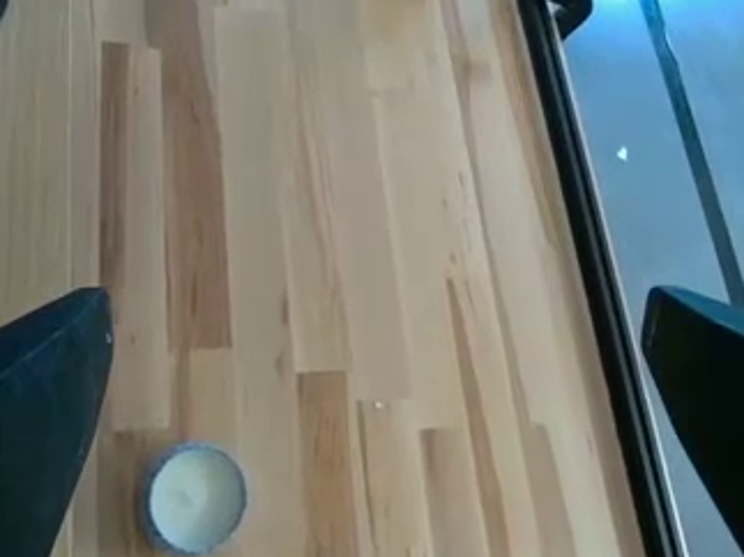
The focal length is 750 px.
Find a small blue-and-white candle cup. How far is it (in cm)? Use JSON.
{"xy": [194, 500], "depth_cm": 43.8}
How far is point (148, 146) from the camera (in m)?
0.542
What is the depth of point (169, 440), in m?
0.470
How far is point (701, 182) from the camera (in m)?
2.115
